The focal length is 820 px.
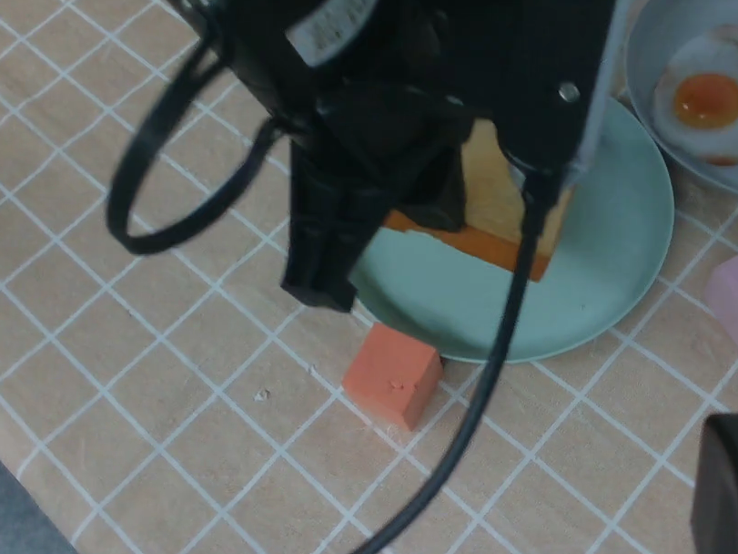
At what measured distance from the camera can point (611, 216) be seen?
17.62 inches

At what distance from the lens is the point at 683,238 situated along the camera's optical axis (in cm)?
43.8

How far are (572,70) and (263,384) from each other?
0.254 meters

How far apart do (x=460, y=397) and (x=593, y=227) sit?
0.121 metres

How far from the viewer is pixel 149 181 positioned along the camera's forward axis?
1.679ft

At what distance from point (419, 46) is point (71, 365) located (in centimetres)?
29.5

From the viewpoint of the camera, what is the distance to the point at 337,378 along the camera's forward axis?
43.5 cm

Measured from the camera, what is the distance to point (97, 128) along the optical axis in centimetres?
53.7

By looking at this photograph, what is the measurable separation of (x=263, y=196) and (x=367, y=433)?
16.0cm

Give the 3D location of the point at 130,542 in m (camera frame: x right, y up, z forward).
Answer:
(-0.116, -0.130, 0.415)

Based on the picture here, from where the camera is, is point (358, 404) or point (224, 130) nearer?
point (358, 404)

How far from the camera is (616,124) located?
461 mm

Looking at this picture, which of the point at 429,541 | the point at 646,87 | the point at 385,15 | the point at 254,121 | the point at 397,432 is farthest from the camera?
the point at 254,121

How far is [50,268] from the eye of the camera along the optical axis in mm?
495

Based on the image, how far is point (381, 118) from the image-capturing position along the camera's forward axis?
277 mm

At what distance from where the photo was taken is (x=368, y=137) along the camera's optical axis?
280 millimetres

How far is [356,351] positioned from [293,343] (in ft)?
0.115

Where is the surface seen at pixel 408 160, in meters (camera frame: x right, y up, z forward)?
(0.014, 0.042, 0.296)

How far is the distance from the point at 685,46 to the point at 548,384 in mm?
229

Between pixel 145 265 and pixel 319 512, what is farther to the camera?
pixel 145 265

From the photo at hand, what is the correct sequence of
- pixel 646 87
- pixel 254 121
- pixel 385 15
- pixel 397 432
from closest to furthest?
pixel 385 15 < pixel 397 432 < pixel 646 87 < pixel 254 121

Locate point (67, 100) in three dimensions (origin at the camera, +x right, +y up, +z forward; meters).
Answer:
(-0.194, 0.114, 0.551)

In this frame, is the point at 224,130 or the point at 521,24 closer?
the point at 521,24
